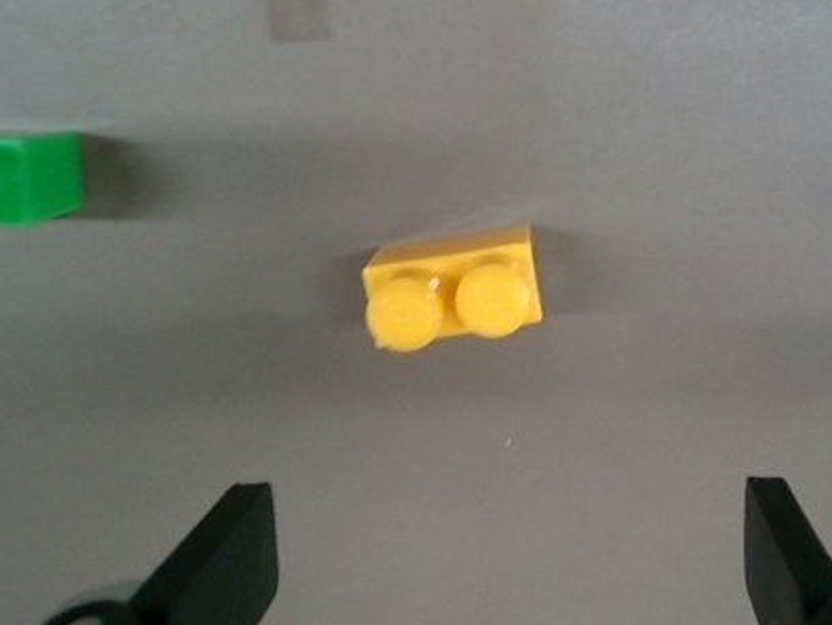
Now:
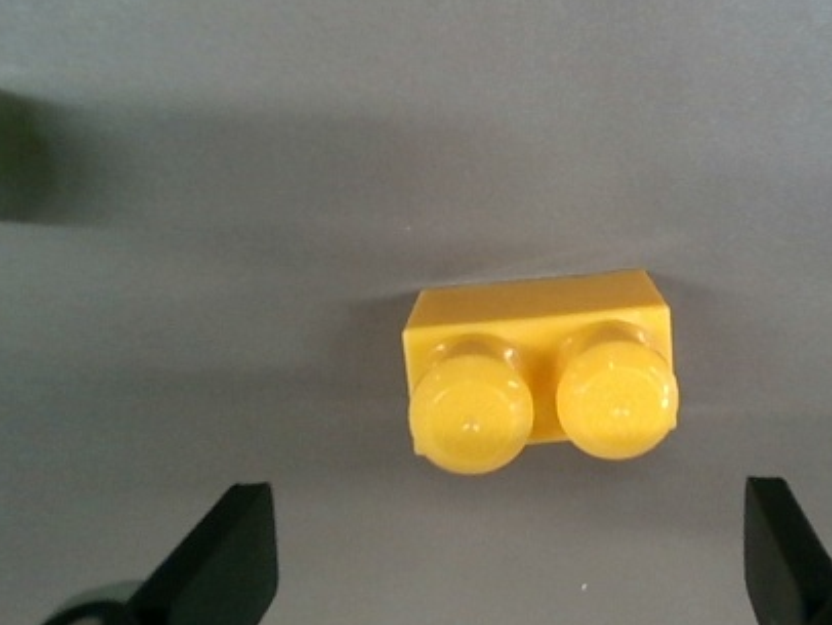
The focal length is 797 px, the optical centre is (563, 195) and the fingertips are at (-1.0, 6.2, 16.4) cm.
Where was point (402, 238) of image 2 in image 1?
[366, 213]
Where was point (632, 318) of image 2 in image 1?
[508, 251]
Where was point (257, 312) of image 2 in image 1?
[273, 267]
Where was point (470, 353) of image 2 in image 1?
[402, 277]
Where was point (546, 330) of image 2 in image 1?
[452, 262]
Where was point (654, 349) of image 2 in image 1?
[520, 268]
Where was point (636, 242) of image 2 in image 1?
[523, 205]
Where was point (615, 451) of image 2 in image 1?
[495, 330]
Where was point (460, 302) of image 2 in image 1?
[402, 250]
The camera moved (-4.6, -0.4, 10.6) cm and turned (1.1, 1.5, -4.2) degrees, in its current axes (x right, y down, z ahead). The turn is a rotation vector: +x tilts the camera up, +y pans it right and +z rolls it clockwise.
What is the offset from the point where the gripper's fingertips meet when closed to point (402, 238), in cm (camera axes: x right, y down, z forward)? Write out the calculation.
Same point in image 1: (366, 213)
Lens distortion: small
With the camera's turn undone = (366, 213) rotated by (-1.1, -1.5, 4.2) degrees = (342, 213)
Disparity in x = 342 - 402 = -60 px
Pixels from centre = 342 - 563 = -221 px
Depth = (focal length · move right - pixels from centre · move ahead) / disparity = (797 · (-4.6) - (-221) · 10.6) / (-60) = (-3666.2 - (-2342.6)) / (-60) = -1323.6 / (-60) = 22.1 cm
Right of the camera = (x - centre x) · depth / focal length = (402 - 563) · 22.1 / 797 = -4.5 cm
Down from the camera = (y - centre y) · depth / focal length = (238 - 195) · 22.1 / 797 = 1.2 cm
From the fingertips = (right, down, depth) - fingertips = (-4.5, 1.2, 22.1) - (-1.0, 6.2, 16.4) = (-3.5, -5.0, 5.7) cm
Is that point where the fingertips would close? no
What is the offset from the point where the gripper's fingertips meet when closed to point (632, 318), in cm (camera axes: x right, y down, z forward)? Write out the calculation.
Same point in image 1: (508, 251)
Lens distortion: small
With the camera's turn undone = (508, 251) rotated by (-1.1, -1.5, 4.2) degrees = (482, 262)
Disparity in x = 482 - 632 = -150 px
Pixels from centre = 482 - 563 = -81 px
Depth = (focal length · move right - pixels from centre · move ahead) / disparity = (797 · (-4.6) - (-81) · 10.6) / (-150) = (-3666.2 - (-858.6)) / (-150) = -2807.6 / (-150) = 18.7 cm
Right of the camera = (x - centre x) · depth / focal length = (632 - 563) · 18.7 / 797 = 1.6 cm
Down from the camera = (y - centre y) · depth / focal length = (318 - 195) · 18.7 / 797 = 2.9 cm
From the fingertips = (right, down, depth) - fingertips = (1.6, 2.9, 18.7) - (-1.0, 6.2, 16.4) = (2.6, -3.3, 2.3) cm
Is that point where the fingertips would close? no
